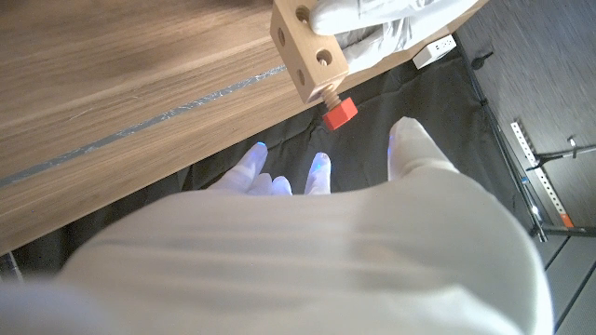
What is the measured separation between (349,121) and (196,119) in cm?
48.0

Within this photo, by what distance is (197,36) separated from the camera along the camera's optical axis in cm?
22.0

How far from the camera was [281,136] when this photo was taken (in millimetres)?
611

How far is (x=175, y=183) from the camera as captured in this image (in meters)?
0.528

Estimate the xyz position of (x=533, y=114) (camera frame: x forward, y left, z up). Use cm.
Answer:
(147.8, -165.5, 39.3)

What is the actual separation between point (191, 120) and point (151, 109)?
7.7cm

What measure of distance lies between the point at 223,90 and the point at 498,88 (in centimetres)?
208.6

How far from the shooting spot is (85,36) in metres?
0.166

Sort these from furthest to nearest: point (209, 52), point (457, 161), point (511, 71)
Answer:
point (511, 71)
point (457, 161)
point (209, 52)

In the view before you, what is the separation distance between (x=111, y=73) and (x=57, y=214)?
374 mm

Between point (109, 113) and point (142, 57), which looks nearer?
point (142, 57)

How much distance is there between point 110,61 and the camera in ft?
0.634

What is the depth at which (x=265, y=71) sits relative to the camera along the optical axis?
0.343 m

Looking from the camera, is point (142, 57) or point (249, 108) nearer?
point (142, 57)

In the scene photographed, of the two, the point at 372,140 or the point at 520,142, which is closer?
the point at 372,140

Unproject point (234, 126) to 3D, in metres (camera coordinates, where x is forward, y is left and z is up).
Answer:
(0.468, 0.152, 0.101)

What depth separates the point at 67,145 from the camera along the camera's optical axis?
256 mm

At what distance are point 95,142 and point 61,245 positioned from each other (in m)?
0.369

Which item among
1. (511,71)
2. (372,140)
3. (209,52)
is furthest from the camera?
(511,71)

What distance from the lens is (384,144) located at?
2.333 ft

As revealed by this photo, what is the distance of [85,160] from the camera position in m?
0.299

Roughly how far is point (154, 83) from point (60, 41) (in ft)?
0.277

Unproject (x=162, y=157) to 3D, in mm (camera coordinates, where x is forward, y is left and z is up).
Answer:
(418, 281, 31)
